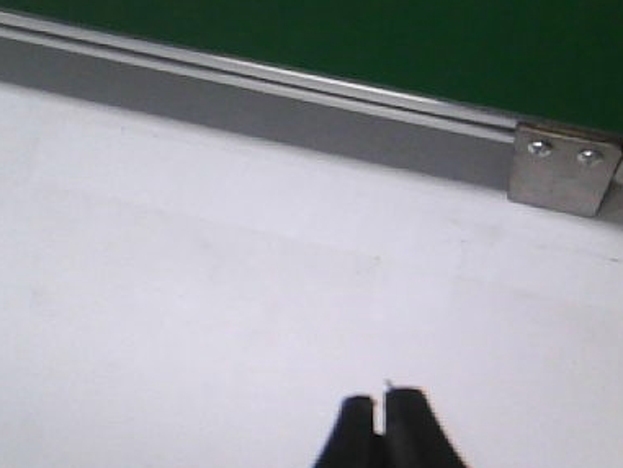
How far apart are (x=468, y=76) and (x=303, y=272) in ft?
0.349

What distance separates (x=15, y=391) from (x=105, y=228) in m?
0.072

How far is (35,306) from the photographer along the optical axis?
33.5 centimetres

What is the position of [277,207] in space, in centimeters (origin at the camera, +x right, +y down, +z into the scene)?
(-1.4, -1.1, 32.8)

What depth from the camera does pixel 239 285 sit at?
32.1 centimetres

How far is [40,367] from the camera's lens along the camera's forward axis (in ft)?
1.073

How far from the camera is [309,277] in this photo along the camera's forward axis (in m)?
0.317

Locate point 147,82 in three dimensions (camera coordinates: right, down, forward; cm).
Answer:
(-7.0, -6.5, 35.6)

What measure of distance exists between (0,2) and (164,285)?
0.386ft

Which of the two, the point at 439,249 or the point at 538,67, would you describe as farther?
the point at 439,249

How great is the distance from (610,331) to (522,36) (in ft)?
0.370

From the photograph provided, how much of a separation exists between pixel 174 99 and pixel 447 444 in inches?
11.08

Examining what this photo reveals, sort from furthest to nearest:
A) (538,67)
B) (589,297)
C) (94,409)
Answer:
(94,409) → (589,297) → (538,67)

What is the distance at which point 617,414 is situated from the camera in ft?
0.915

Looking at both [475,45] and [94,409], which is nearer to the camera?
[475,45]

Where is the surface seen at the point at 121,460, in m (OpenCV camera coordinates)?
(-0.070, 0.085, 0.310)

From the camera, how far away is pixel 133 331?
32.4cm

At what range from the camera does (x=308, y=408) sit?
11.90 inches

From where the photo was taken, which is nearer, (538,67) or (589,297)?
(538,67)

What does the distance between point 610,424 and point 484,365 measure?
4.8 centimetres

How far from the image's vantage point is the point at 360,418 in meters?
0.104

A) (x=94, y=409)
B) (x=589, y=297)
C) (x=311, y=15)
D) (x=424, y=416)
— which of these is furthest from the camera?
(x=94, y=409)

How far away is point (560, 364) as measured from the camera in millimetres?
288
